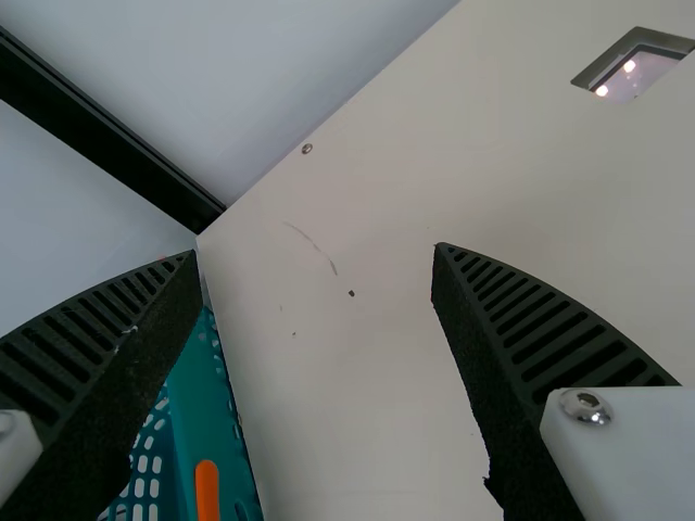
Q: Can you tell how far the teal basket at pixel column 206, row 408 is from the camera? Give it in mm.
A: About 291 millimetres.
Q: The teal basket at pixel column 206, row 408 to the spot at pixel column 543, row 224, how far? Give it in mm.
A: ~260 millimetres
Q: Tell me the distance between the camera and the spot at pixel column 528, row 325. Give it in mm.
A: 91 millimetres or so.
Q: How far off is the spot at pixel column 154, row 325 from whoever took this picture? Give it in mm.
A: Estimated at 102 millimetres.
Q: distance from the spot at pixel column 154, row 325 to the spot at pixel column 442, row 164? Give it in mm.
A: Close to 290 millimetres.
